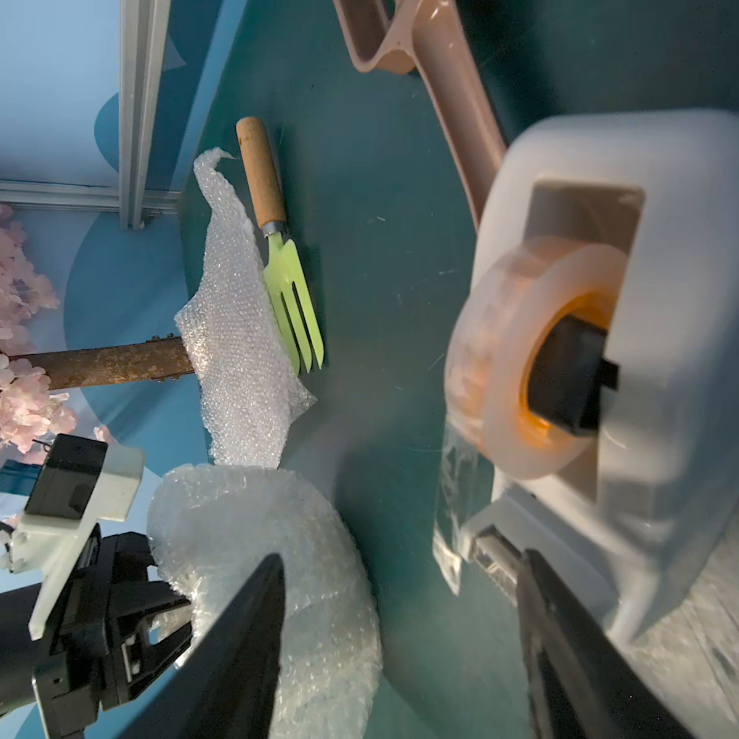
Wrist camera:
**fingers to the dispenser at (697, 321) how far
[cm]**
7.9 cm

